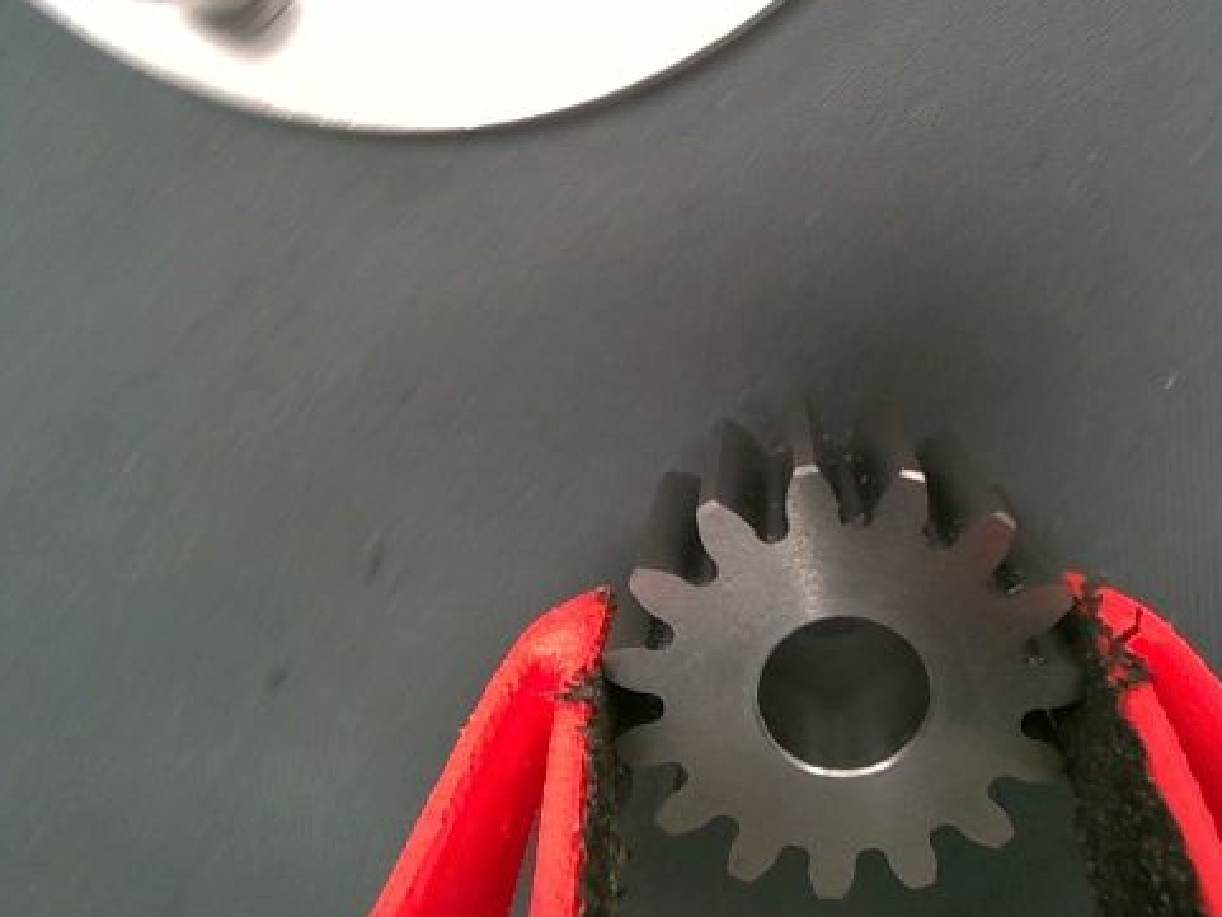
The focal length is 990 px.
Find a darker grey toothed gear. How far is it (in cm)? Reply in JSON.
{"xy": [847, 674], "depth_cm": 9.2}
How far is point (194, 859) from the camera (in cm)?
13.9
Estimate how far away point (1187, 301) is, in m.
0.117
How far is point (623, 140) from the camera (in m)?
0.116
